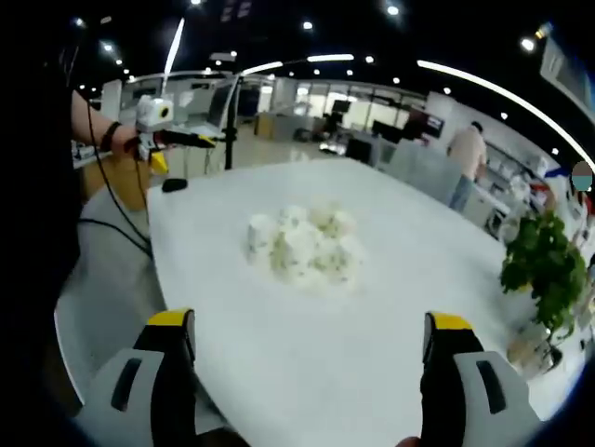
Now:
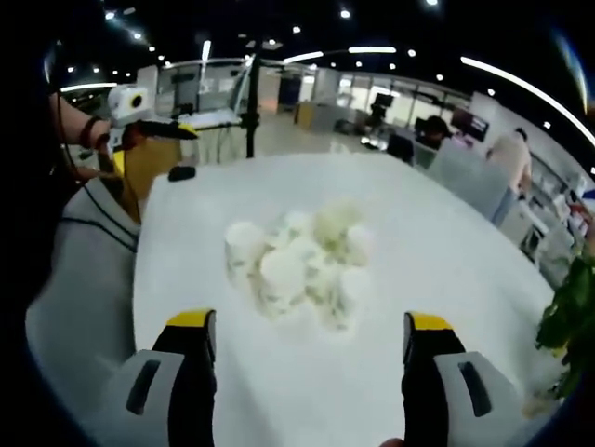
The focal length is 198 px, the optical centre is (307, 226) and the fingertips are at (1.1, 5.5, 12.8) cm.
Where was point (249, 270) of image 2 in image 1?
[271, 249]
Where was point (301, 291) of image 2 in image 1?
[313, 258]
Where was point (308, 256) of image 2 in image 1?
[312, 233]
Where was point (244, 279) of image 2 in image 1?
[265, 258]
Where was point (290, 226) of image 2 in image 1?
[291, 216]
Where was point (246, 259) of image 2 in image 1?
[268, 240]
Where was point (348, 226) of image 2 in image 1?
[335, 212]
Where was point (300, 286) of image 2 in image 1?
[312, 253]
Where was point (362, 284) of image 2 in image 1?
[354, 245]
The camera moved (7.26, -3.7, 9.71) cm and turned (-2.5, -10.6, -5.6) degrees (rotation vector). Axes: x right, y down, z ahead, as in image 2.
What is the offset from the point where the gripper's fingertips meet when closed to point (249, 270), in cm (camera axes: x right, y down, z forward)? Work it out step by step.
Same point in image 1: (271, 249)
Lens distortion: small
Without the rotation = (271, 249) rotated by (2.5, 10.6, 5.6) degrees = (306, 238)
Parallax in x = 306 - 249 = 57 px
Pixels from centre = 306 - 307 = -1 px
Depth = (focal length · move right - pixels from centre · move ahead) / parallax = (198 · 7.26 - (-1) · 9.71) / 57 = (1437.48 - (-9.71)) / 57 = 1447.19 / 57 = 25.4 cm
Right of the camera ≈ -7.8 cm
Down from the camera ≈ 5.9 cm
From the fingertips = (right, down, depth) - fingertips = (-7.8, 5.9, 25.4) - (1.1, 5.5, 12.8) = (-8.9, 0.4, 12.6) cm
If I closed now, would that point be between the fingertips? no
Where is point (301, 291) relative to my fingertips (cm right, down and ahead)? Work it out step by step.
Same point in image 1: (313, 258)
Lens distortion: small
Without the rotation = (313, 258) rotated by (2.5, 10.6, 5.6) degrees = (347, 252)
Parallax in x = 347 - 301 = 46 px
Pixels from centre = 347 - 307 = 40 px
Depth = (focal length · move right - pixels from centre · move ahead) / parallax = (198 · 7.26 - 40 · 9.71) / 46 = (1437.48 - 388.4) / 46 = 1049.08 / 46 = 22.8 cm
Right of the camera ≈ -0.7 cm
Down from the camera ≈ 7.8 cm
From the fingertips = (right, down, depth) - fingertips = (-0.7, 7.8, 22.8) - (1.1, 5.5, 12.8) = (-1.8, 2.3, 10.0) cm
If I closed now, would that point be between the fingertips? no
